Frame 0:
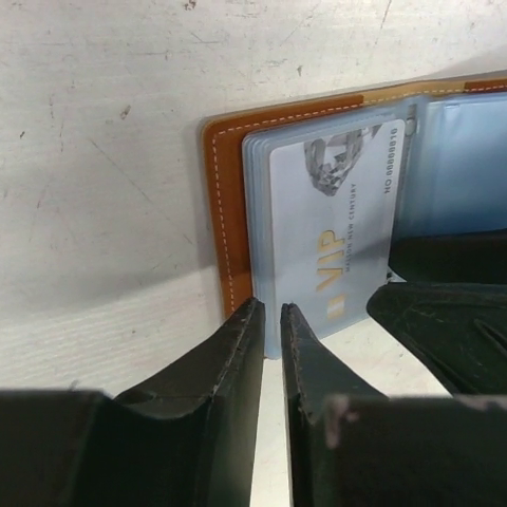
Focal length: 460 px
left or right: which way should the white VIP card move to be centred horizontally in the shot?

Left

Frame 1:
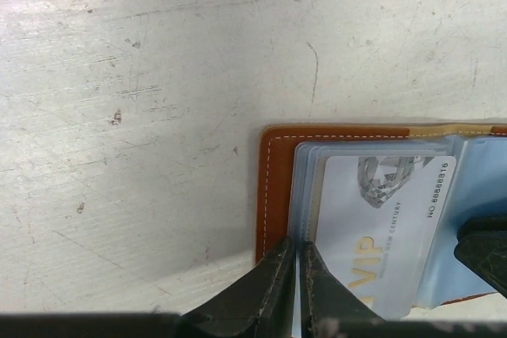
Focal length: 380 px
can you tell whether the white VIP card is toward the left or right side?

Right

